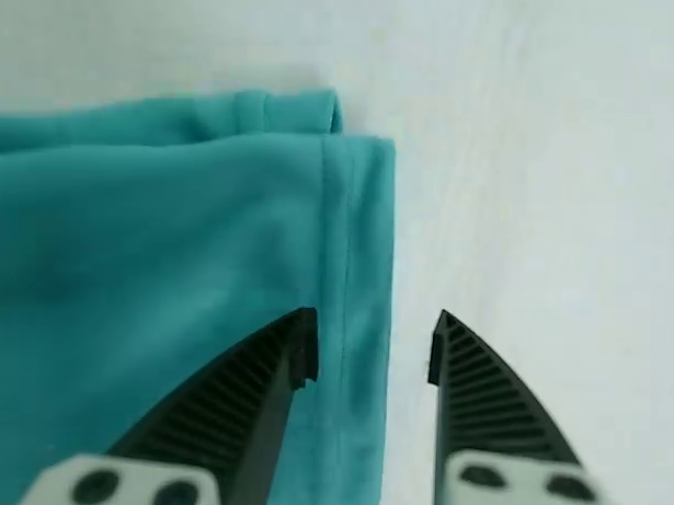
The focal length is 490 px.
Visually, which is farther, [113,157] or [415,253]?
[415,253]

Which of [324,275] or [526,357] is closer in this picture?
[324,275]

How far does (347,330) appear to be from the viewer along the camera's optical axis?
0.456 ft

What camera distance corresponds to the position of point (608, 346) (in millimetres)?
162

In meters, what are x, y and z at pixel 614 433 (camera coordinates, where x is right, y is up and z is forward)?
(0.098, -0.064, 0.173)

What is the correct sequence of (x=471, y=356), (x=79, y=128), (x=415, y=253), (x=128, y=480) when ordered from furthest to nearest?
(x=415, y=253) → (x=79, y=128) → (x=471, y=356) → (x=128, y=480)

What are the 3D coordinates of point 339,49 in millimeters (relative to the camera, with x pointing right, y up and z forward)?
(1, 56, 136)

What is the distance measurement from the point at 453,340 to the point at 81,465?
0.079 meters

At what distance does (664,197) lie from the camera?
0.146 meters

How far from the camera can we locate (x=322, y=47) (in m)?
0.136

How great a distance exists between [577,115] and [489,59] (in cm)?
3.0

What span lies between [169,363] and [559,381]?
126 millimetres

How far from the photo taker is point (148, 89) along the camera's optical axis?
141mm

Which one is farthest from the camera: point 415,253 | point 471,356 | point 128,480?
point 415,253

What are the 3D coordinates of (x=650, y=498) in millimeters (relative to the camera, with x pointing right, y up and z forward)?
(118, -93, 182)

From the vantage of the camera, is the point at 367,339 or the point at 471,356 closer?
the point at 471,356

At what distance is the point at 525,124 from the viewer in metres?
0.141

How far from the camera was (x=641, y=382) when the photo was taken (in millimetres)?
166

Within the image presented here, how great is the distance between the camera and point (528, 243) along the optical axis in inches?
5.99

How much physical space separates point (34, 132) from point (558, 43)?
0.463 ft

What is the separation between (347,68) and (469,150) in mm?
42

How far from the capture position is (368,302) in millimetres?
138

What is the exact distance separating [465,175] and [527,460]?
0.088 meters
